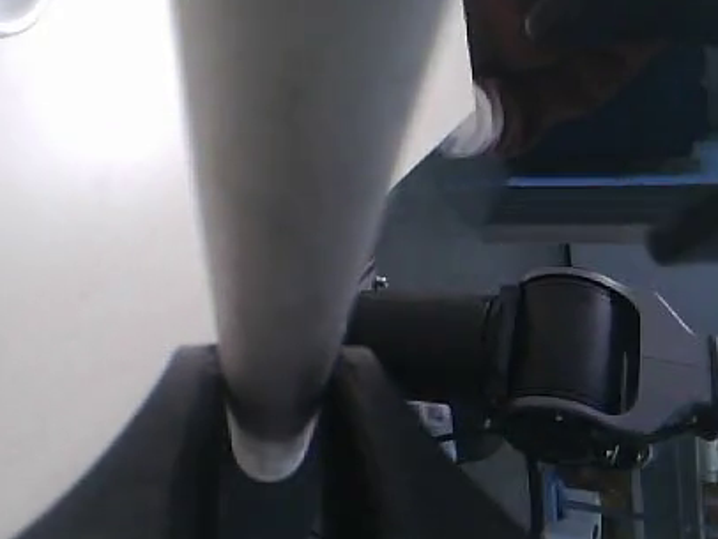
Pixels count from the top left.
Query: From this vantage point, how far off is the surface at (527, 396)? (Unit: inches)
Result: 17.9 inches
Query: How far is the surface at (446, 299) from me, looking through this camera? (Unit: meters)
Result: 0.504 meters
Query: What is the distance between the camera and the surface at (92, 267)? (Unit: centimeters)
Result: 35.5 centimeters
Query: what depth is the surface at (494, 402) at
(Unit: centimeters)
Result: 46.8 centimeters
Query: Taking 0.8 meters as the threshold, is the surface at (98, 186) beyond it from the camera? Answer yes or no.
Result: no
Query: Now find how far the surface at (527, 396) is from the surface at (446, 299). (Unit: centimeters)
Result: 7.6 centimeters
